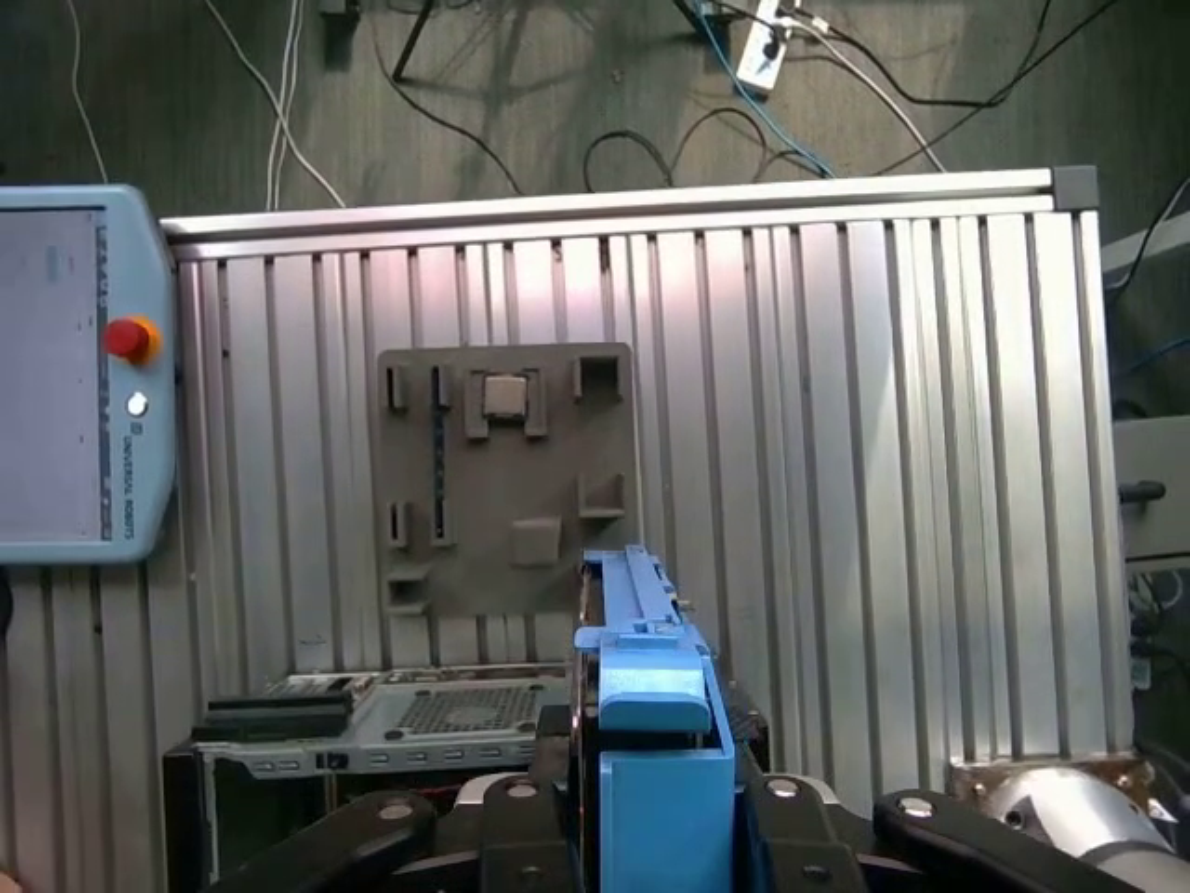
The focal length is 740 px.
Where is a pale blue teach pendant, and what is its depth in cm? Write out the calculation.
Pixel: (75, 356)
Edges: (89, 186), (89, 564)
Size in pixels = 564 − 186 = 378 px
Actual size ≈ 29.5 cm
Depth = focal length × actual size ÷ size in pixels = 740 × 29.5 ÷ 378 = 57.8 cm
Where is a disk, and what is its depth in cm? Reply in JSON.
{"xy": [651, 735], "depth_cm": 12.0}
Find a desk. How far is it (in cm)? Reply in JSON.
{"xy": [893, 467], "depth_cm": 61.4}
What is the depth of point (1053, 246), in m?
0.617
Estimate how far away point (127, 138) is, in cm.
146.3
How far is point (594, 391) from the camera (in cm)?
60.1
